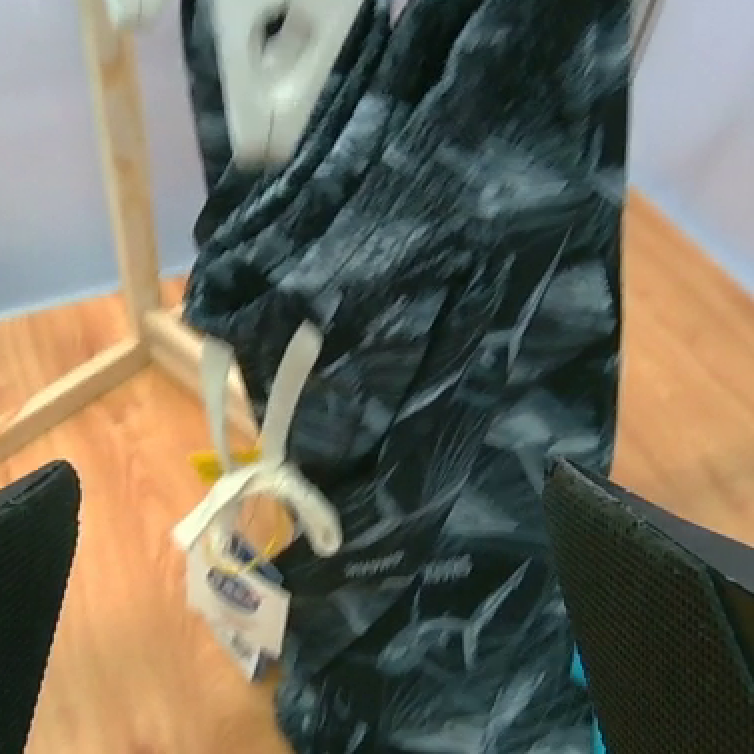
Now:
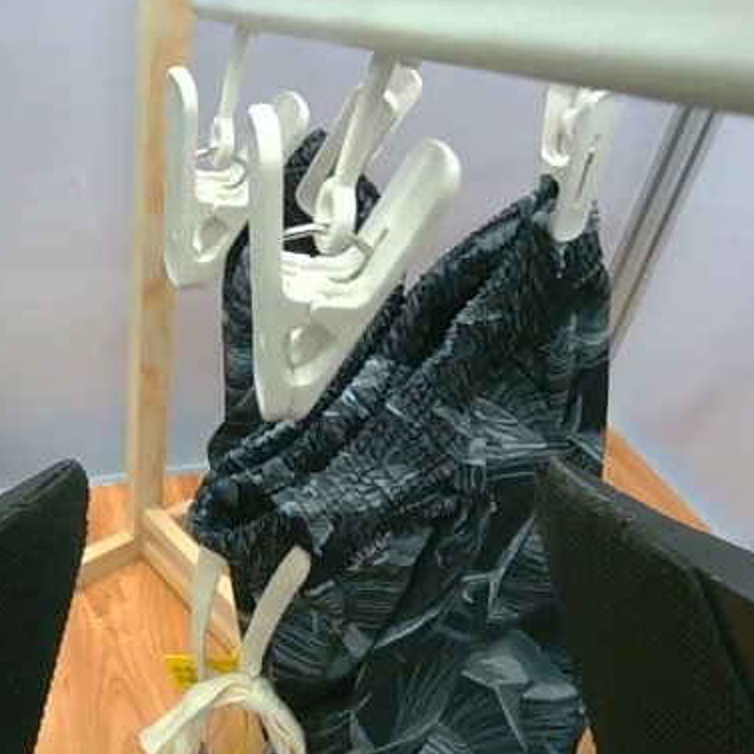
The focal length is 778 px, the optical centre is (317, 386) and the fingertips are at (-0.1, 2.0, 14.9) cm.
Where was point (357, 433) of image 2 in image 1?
[357, 187]
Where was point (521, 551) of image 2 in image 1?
[541, 304]
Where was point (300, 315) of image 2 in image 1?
out of view
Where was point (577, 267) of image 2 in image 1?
out of view
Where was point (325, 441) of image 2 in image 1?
[322, 201]
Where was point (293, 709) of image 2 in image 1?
[321, 488]
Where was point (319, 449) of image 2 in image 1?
[316, 211]
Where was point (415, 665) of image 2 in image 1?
[438, 433]
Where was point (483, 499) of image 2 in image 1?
[499, 251]
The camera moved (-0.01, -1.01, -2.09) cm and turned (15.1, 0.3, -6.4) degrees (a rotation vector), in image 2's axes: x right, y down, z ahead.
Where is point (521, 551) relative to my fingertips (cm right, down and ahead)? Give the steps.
Same point in image 1: (541, 304)
Lens distortion: small
With the camera's turn undone = (541, 304) rotated by (-15.1, -0.3, 6.4) degrees = (535, 536)
Parallax in y = 536 - 551 = -15 px
Pixels from centre = 536 - 386 = 150 px
Depth = (focal length * move down - pixels from centre * move ahead) / parallax = (778 * (-1.01) - 150 * (-2.09)) / (-15) = (-785.78 - (-313.5)) / (-15) = -472.28 / (-15) = 31.5 cm
Right of the camera = (x - centre x) * depth / focal length = (521 - 317) * 31.5 / 778 = 8.3 cm
Down from the camera = (y - centre y) * depth / focal length = (551 - 386) * 31.5 / 778 = 6.7 cm
From the fingertips = (right, down, depth) - fingertips = (8.3, 6.7, 31.5) - (-0.1, 2.0, 14.9) = (8.4, 4.7, 16.6) cm
Between the fingers? no
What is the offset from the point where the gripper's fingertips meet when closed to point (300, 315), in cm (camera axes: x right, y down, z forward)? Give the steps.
Same point in image 1: out of view, so can't triangulate
Estimated depth ≈ 16.3 cm
Right of the camera = (x - centre x) * depth / focal length = (300 - 317) * 16.3 / 778 = -0.4 cm
Down from the camera = (y - centre y) * depth / focal length = (315 - 386) * 16.3 / 778 = -1.5 cm
From the fingertips = (right, down, depth) - fingertips = (-0.4, -1.5, 16.3) - (-0.1, 2.0, 14.9) = (-0.3, -3.5, 1.4) cm
Between the fingers? no
